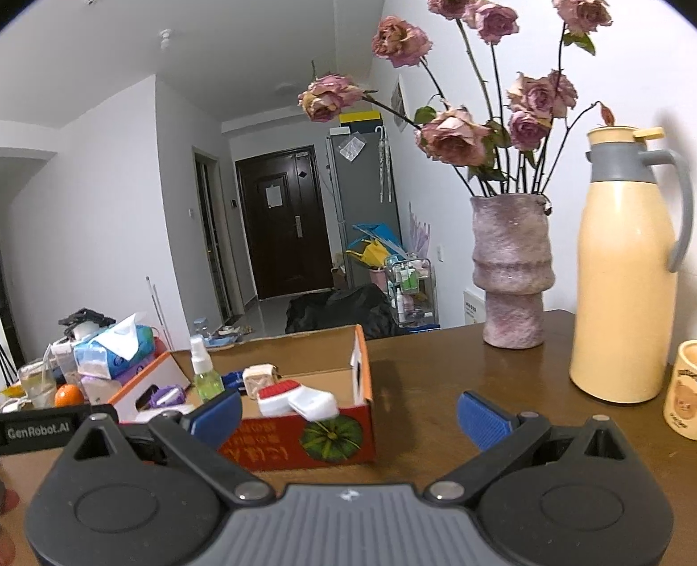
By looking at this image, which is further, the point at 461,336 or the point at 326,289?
the point at 326,289

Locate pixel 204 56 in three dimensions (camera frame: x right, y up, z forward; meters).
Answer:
(-1.288, 2.087, 2.273)

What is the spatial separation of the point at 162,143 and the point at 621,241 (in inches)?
126.00

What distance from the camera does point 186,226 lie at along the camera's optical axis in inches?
115.04

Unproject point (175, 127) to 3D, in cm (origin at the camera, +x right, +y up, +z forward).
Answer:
(-171.3, 160.0, 273.6)

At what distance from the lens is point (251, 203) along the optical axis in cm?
463.5

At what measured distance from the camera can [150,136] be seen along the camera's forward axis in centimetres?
234.0

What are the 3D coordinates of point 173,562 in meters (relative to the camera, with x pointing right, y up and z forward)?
(-0.026, -0.040, 0.030)

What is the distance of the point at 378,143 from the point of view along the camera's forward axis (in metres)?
2.88

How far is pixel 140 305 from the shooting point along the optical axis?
2566 millimetres

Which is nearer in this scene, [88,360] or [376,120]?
[88,360]

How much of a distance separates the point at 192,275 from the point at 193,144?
1.51 metres

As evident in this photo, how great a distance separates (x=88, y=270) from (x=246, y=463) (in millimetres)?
3277

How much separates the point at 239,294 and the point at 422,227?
269.9 cm

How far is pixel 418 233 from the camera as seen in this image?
7.457 feet

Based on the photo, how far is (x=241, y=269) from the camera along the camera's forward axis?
4.40 meters

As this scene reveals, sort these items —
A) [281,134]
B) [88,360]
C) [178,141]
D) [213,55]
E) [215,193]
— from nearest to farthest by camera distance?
1. [88,360]
2. [213,55]
3. [178,141]
4. [215,193]
5. [281,134]

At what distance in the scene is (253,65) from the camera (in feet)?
9.02

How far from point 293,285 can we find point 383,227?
251.5 cm

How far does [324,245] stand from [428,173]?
121.66 inches

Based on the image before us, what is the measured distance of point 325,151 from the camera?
4543 millimetres

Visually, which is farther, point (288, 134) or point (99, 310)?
point (288, 134)

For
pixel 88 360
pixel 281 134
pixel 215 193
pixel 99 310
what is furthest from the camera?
pixel 281 134
